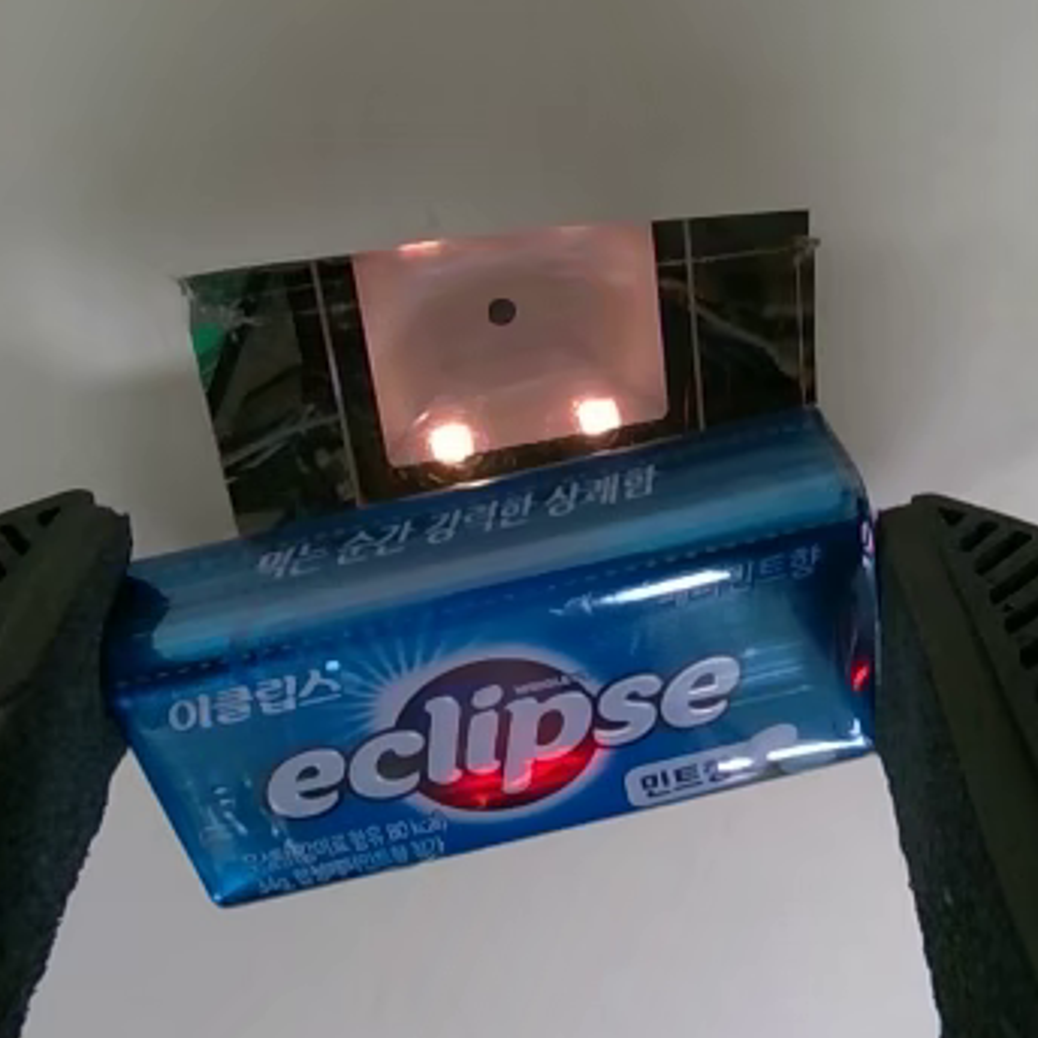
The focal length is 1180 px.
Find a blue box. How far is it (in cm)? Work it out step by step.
Position in the image: (595, 638)
Endpoints: (462, 489), (541, 830)
Size in the image = √((541 − 462)² + (830 − 489)²) = 350 px
Actual size ≈ 3.6 cm
Depth = focal length × actual size / size in the image = 1180 × 3.6 / 350 = 12.1 cm
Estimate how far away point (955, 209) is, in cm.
12.6
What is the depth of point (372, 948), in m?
0.160
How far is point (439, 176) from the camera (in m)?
0.121
